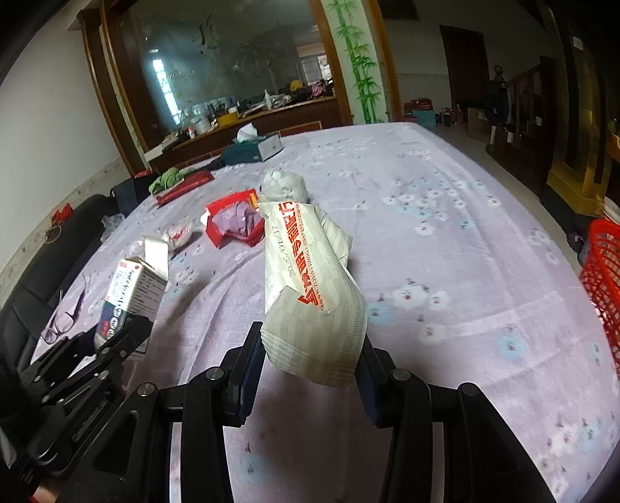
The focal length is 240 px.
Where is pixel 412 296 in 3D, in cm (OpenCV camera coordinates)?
(8.1, 2.3, 16.7)

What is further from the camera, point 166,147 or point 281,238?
point 166,147

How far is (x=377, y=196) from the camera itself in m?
0.289

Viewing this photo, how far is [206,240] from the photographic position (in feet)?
1.027

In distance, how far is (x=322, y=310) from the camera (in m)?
0.103

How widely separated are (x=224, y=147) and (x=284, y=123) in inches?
13.39

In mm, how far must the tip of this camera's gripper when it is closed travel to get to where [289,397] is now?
49

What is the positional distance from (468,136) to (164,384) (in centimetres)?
406.9

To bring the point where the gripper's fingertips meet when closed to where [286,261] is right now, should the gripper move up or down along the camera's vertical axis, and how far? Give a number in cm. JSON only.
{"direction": "up", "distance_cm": 3.9}

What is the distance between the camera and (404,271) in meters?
0.188

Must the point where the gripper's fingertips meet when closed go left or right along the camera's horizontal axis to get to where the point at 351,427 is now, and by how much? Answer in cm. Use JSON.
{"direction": "right", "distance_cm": 2.5}

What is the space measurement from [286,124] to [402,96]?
3.763 meters

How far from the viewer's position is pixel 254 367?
88 mm

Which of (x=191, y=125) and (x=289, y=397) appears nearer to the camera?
(x=289, y=397)

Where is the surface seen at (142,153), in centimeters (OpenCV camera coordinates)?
(-114.9, -80.3, 124.5)

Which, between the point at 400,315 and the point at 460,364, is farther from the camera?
the point at 400,315

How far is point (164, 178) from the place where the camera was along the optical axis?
2.048 ft

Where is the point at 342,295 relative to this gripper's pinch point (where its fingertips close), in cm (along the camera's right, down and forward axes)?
(1.6, -2.4, -2.3)

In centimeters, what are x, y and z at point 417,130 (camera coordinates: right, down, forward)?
(29.8, -36.2, 50.8)

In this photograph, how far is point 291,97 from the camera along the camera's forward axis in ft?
2.963

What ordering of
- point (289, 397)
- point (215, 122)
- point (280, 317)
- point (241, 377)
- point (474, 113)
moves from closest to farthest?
point (241, 377)
point (280, 317)
point (289, 397)
point (215, 122)
point (474, 113)

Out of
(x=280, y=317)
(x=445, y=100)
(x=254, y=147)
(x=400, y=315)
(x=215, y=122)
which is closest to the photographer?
(x=280, y=317)

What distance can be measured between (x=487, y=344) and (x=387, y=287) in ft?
0.299

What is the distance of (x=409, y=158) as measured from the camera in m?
0.368

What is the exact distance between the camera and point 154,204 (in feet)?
1.826

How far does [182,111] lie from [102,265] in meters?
1.243

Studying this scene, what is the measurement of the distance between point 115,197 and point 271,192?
57.96 inches
